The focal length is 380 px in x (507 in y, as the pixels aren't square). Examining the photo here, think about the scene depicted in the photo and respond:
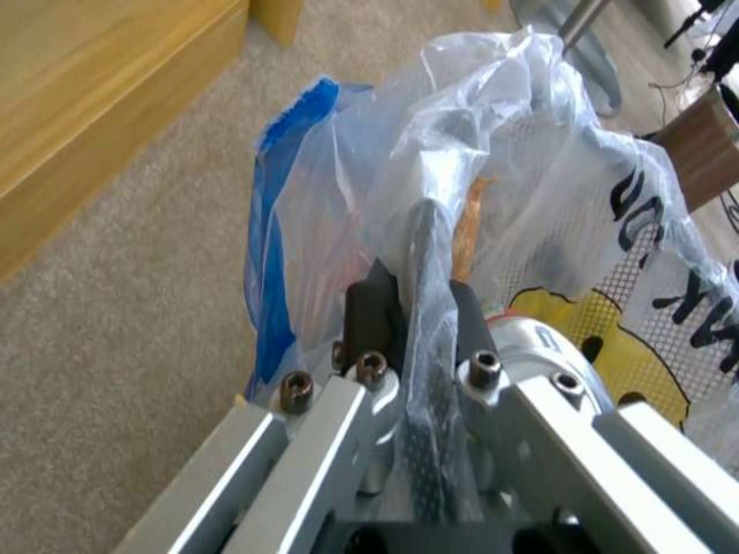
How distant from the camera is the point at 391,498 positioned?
97mm

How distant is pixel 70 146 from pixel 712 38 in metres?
2.858

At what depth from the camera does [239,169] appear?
0.591 m

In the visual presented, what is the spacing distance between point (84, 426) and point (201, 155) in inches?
12.49

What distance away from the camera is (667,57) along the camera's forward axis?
1.985 m

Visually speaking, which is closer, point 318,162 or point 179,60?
point 318,162

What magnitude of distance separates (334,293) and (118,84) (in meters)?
0.416

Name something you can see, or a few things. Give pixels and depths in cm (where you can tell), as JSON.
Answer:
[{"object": "translucent plastic bag", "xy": [554, 177], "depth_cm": 21.7}, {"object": "trash bin", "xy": [269, 255]}]

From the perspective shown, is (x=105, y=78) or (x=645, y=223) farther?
(x=105, y=78)

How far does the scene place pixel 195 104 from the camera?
0.584 meters

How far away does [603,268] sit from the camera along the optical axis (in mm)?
244

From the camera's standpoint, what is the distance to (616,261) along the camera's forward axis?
0.790 ft

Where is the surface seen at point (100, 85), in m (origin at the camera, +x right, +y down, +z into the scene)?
(-0.299, -0.164, 0.416)

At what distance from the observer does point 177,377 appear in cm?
45.0

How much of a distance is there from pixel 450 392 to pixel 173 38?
55.1cm

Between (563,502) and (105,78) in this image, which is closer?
(563,502)

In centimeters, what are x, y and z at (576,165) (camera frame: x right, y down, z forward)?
(12.1, -4.9, 21.5)

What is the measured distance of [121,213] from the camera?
481 millimetres
